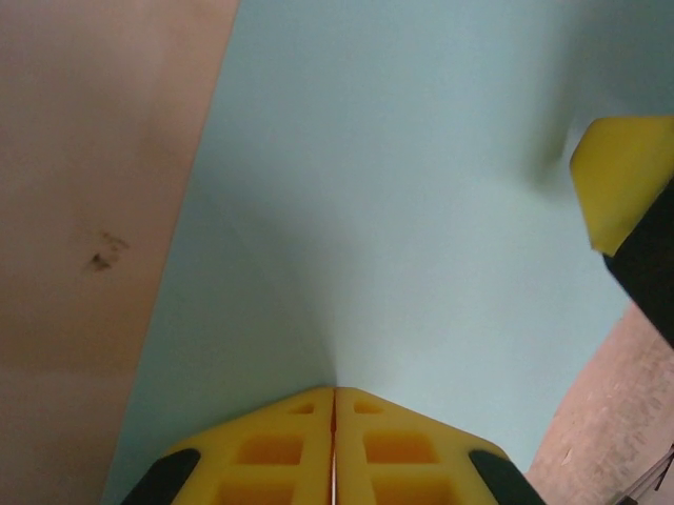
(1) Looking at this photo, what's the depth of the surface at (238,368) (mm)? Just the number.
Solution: 77
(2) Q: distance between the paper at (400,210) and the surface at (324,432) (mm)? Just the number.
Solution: 47
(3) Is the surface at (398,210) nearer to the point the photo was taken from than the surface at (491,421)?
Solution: Yes.
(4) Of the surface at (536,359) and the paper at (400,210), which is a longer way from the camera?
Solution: surface at (536,359)
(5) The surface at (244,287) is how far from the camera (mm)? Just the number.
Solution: 72
